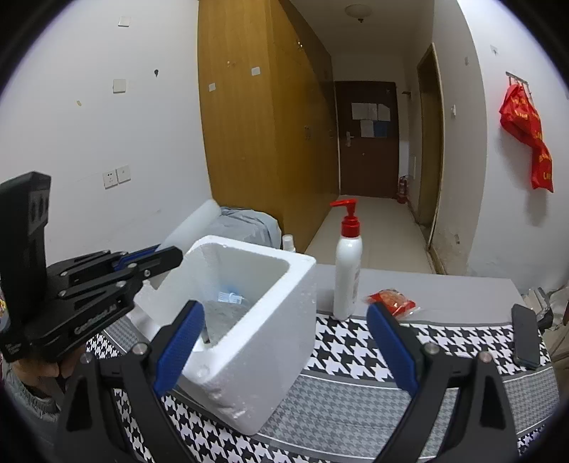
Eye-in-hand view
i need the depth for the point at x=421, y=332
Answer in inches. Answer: 11.5 in
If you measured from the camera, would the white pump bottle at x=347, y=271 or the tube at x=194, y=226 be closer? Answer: The tube
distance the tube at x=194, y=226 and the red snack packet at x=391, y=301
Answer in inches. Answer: 13.2 in
